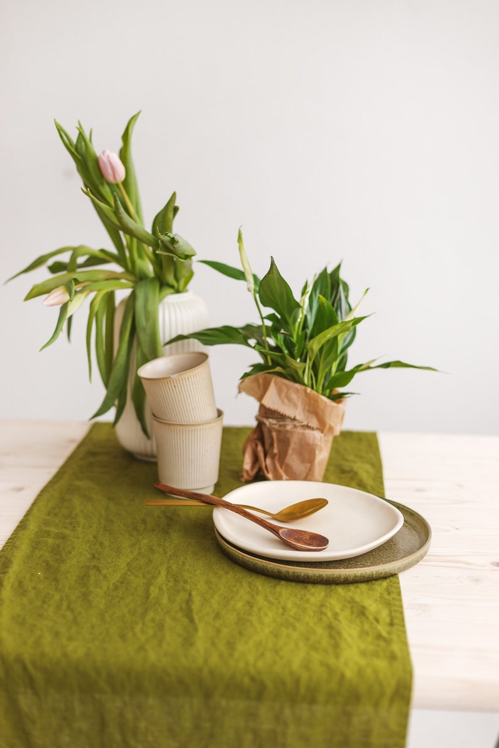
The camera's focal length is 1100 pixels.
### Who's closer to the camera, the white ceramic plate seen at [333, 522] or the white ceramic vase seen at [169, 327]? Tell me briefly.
Going with the white ceramic plate.

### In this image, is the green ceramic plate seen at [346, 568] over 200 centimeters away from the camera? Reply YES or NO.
NO.

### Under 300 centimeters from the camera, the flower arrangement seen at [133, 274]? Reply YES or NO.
YES.

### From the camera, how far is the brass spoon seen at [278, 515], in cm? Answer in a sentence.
The depth is 111.7 centimeters.

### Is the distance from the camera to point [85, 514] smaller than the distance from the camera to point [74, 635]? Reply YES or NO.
NO.

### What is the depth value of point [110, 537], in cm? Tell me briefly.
About 112.0 centimeters from the camera.

